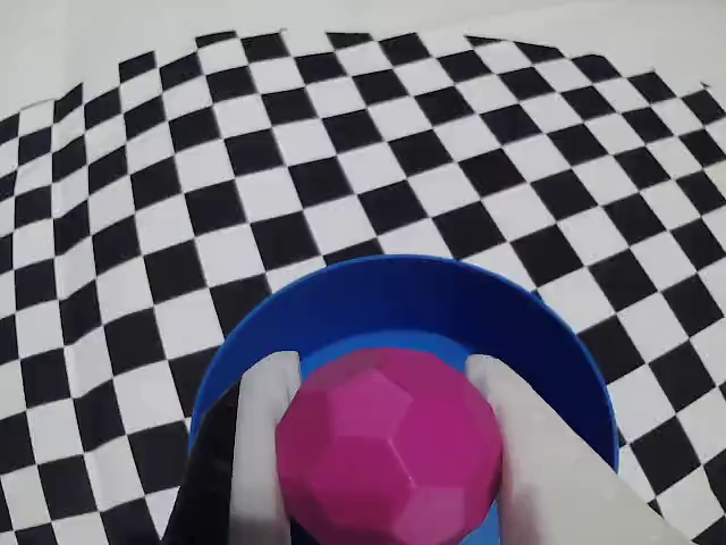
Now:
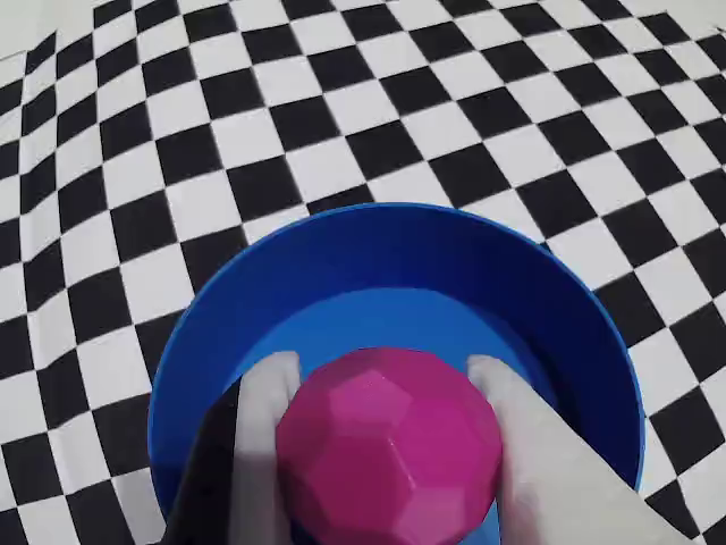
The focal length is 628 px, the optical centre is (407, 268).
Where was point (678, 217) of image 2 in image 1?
[658, 265]
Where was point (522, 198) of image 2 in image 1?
[516, 250]
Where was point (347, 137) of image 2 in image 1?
[359, 196]
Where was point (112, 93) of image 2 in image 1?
[141, 147]
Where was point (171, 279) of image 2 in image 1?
[202, 321]
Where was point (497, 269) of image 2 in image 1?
[491, 314]
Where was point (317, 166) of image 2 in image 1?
[332, 221]
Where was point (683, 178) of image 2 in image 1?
[664, 229]
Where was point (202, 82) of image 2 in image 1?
[226, 141]
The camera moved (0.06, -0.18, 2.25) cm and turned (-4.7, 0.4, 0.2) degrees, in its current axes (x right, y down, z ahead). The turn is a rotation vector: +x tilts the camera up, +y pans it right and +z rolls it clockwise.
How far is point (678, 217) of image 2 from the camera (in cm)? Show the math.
In image 1: (658, 265)
Lens distortion: too large to triangulate
Depth by eye ≈ 18.4 cm
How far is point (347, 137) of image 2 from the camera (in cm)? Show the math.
In image 1: (359, 196)
Lens distortion: small
Corrected for the turn = (359, 196) rotated by (4.7, -0.4, -0.2) degrees = (354, 143)
Disparity in x = 354 - 347 = 7 px, too small to triangulate
Depth by eye ≈ 19.6 cm
